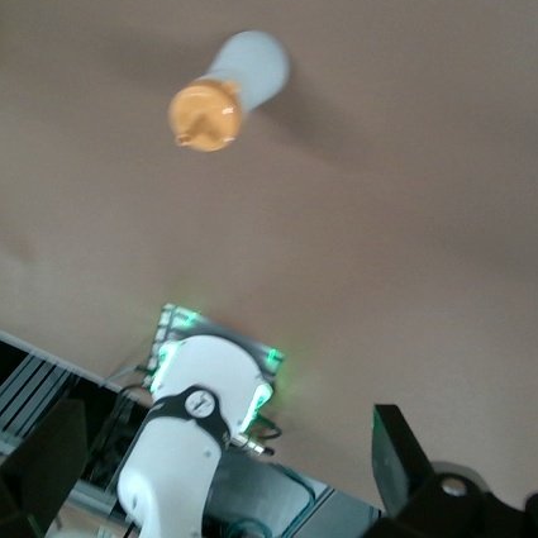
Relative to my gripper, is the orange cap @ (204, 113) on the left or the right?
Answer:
Left
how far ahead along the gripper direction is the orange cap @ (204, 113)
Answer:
About 0.223 metres
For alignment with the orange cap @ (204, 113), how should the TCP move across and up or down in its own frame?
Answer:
0.033 metres to the left and 0.128 metres up
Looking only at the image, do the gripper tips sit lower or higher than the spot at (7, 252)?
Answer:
Lower
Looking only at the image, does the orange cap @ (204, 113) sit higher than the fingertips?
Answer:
Yes
